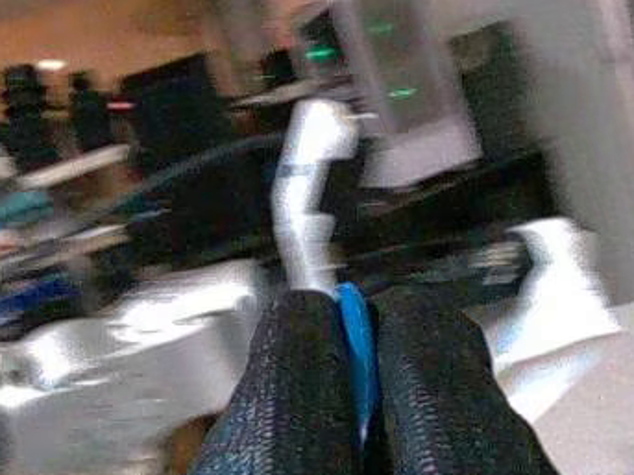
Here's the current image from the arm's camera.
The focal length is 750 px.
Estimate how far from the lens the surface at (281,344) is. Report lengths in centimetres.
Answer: It's about 7.6 cm away.
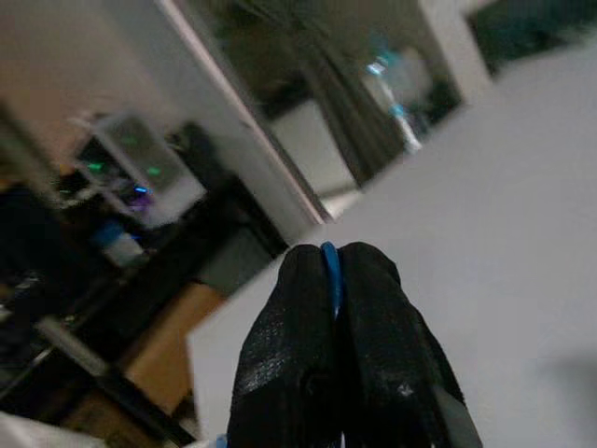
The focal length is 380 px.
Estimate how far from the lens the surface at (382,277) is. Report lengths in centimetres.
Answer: It's about 7.8 cm away.
